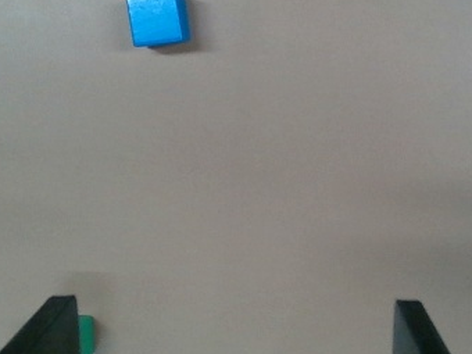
Question: Need the left-right offset of the blue block at (157, 14) wrt the fingertips.
Options: left 10.2 cm | right 10.2 cm
Answer: left 10.2 cm

Question: Is the blue block at (157, 14) beyond where the jaws end up after a 58 cm advance along their pointing direction?
Options: No | Yes
Answer: No

Question: vertical offset of the blue block at (157, 14) from the tool axis in the gripper's own frame?
Options: down 11.7 cm | up 11.7 cm
Answer: up 11.7 cm

